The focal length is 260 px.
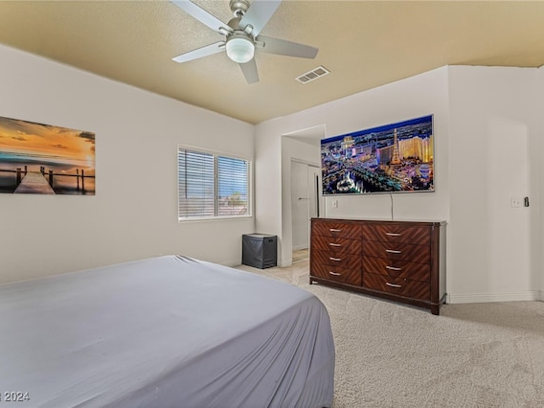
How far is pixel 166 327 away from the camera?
3.53 feet

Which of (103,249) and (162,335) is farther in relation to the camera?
(103,249)

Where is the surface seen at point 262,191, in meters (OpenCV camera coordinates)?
(-0.16, -0.24, 5.01)

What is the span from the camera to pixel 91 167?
3.23 m

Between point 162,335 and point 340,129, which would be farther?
point 340,129

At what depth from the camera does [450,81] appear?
9.76 feet

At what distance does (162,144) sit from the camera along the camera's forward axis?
12.8 feet

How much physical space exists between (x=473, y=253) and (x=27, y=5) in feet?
15.8

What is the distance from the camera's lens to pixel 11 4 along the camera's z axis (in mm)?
2147

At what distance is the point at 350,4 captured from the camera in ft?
6.71

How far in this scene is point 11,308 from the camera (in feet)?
4.28

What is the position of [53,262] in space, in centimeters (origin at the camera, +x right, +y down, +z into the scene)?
(-237, 64, 297)

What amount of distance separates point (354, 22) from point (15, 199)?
3657 millimetres

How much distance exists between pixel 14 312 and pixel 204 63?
269 cm

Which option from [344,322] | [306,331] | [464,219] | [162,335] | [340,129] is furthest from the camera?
[340,129]

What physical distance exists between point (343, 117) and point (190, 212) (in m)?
2.78

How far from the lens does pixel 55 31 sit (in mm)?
2455

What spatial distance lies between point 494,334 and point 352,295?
4.52 feet

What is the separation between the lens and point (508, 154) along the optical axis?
296 centimetres

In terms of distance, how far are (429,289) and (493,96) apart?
7.75ft

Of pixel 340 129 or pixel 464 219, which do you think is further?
pixel 340 129

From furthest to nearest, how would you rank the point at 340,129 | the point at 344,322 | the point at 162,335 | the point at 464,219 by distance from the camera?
the point at 340,129 → the point at 464,219 → the point at 344,322 → the point at 162,335

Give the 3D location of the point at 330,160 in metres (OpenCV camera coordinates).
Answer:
(0.89, -0.65, 3.93)
